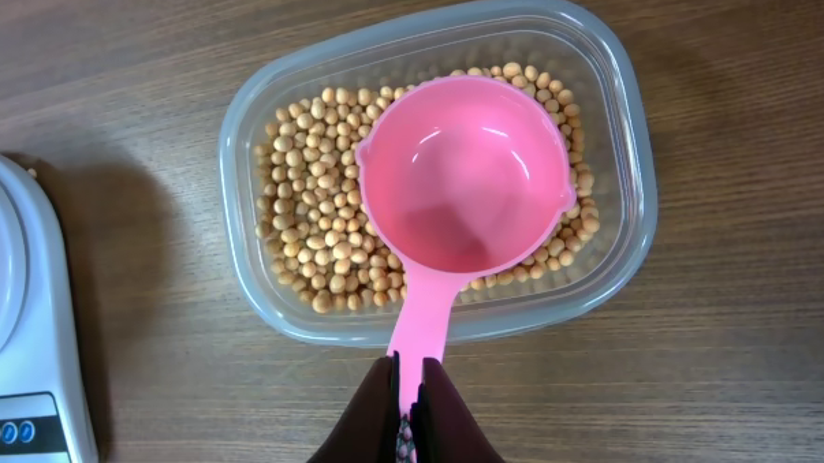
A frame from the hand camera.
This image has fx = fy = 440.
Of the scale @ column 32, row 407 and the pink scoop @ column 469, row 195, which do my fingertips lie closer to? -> pink scoop
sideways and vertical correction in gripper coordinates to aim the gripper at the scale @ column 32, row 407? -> 22.9 cm left, then 14.5 cm down
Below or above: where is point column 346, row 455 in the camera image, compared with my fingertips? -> below
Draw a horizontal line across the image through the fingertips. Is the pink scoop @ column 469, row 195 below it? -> no
